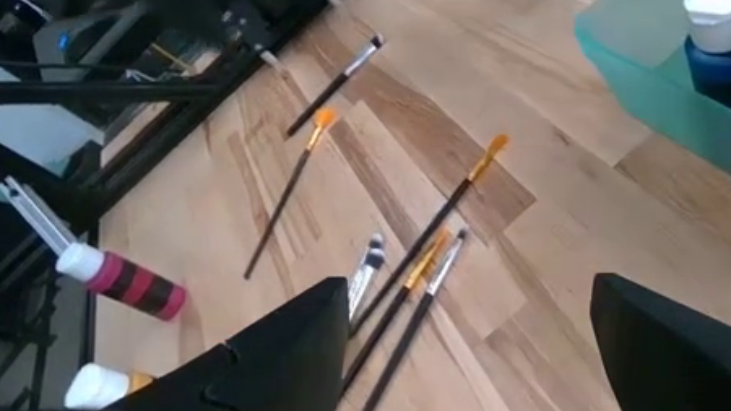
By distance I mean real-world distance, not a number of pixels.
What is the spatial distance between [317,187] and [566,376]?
27.5 centimetres

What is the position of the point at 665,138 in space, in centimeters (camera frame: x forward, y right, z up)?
(28.2, 17.2, 3.8)

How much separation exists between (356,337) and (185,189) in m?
0.350

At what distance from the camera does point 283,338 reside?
0.076 m

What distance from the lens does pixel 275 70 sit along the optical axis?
648 mm

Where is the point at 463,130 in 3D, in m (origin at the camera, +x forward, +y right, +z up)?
(0.391, 0.075, 0.056)

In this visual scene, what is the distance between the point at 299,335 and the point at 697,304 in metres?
0.224

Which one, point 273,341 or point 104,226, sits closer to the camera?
point 273,341

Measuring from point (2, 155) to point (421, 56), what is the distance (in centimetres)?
49.8

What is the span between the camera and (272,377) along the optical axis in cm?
6.7

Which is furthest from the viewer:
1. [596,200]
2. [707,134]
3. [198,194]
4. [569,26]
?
[198,194]

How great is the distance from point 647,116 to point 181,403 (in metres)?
0.297

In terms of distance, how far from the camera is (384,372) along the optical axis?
1.040 ft

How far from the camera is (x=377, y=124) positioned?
0.462 meters

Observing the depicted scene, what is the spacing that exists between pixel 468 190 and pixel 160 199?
1.399 feet

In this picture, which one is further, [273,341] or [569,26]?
[569,26]

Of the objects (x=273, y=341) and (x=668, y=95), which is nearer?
(x=273, y=341)

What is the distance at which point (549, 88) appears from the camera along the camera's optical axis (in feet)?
1.176

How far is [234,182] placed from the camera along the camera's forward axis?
0.561m

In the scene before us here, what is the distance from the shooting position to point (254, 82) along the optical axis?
26.21 inches

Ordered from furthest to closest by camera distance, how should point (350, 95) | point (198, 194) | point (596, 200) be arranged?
point (198, 194)
point (350, 95)
point (596, 200)

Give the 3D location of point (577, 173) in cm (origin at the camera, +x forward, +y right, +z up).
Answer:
(30.8, 13.0, 2.0)

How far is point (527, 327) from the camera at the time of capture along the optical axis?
0.905ft
